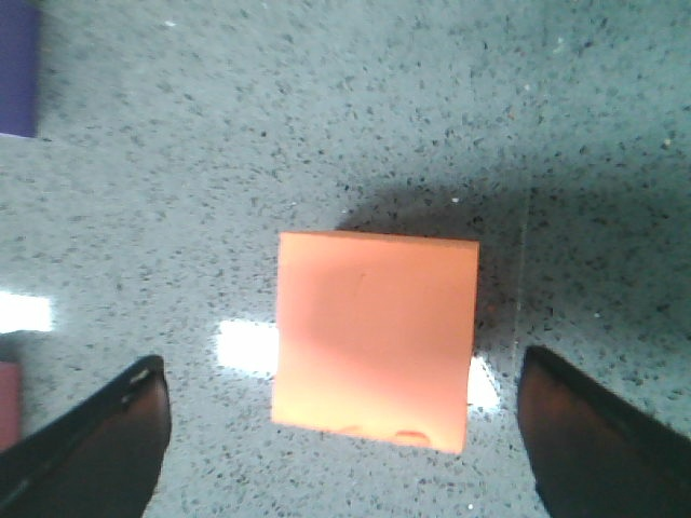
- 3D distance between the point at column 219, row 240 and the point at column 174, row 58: 3.2 in
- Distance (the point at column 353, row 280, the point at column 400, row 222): 2.4 in
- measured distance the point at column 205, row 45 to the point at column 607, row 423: 8.3 in
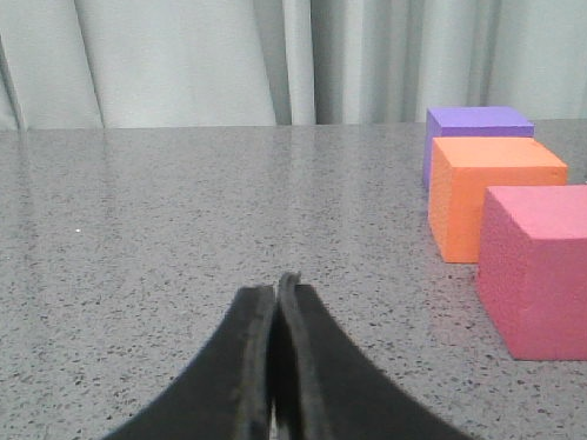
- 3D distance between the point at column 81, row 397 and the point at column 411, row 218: 9.7 in
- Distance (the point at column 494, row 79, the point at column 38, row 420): 23.7 in
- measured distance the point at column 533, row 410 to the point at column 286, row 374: 6.7 in
